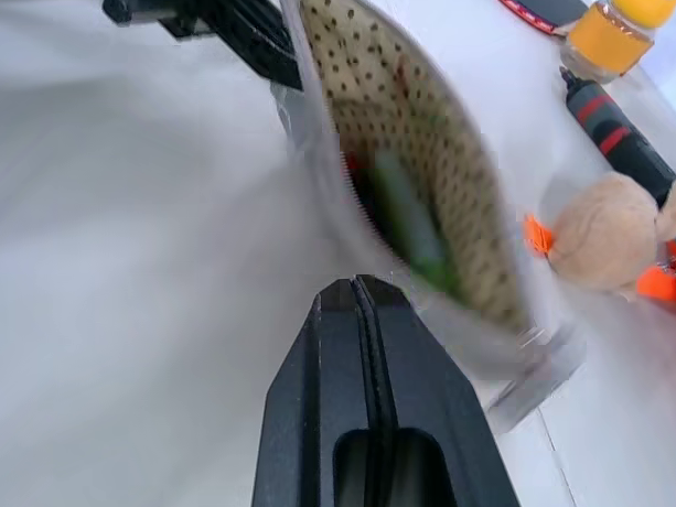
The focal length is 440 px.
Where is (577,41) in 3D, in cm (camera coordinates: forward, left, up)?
(51.7, -28.5, 25.3)

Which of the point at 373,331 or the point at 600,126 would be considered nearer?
the point at 373,331

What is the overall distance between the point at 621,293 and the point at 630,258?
5.0cm

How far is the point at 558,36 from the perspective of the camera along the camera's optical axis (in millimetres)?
575

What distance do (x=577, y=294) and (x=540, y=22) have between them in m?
0.41

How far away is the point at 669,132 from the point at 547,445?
1.502 ft

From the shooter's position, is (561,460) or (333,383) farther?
(561,460)

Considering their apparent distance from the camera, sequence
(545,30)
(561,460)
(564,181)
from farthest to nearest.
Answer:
1. (545,30)
2. (564,181)
3. (561,460)

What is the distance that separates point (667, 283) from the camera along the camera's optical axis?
1.091 feet

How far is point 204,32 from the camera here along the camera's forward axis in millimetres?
216

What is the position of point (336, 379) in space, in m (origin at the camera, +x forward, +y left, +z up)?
(0.064, 0.000, -0.018)

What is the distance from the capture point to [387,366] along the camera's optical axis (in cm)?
6.6

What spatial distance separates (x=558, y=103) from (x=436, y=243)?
1.221 feet

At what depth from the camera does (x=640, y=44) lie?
1.611 feet

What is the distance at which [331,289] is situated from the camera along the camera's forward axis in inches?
3.34

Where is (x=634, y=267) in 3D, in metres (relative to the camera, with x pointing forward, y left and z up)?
(0.294, -0.201, -0.009)

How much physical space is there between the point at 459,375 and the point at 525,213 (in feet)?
1.05

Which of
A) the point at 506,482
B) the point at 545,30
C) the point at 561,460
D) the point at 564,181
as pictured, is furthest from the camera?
the point at 545,30

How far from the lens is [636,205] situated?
0.962 ft

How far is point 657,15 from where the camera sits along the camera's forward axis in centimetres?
47.1

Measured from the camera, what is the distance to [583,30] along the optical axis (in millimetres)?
511

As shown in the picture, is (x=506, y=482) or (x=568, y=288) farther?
(x=568, y=288)
